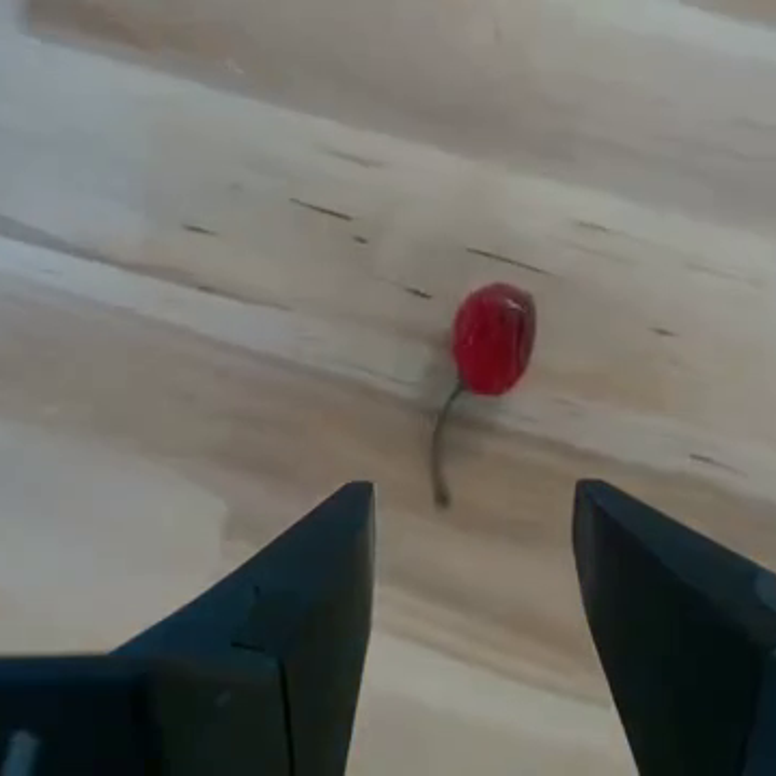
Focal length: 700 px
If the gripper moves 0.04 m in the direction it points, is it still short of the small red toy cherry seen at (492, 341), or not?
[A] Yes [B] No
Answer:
A
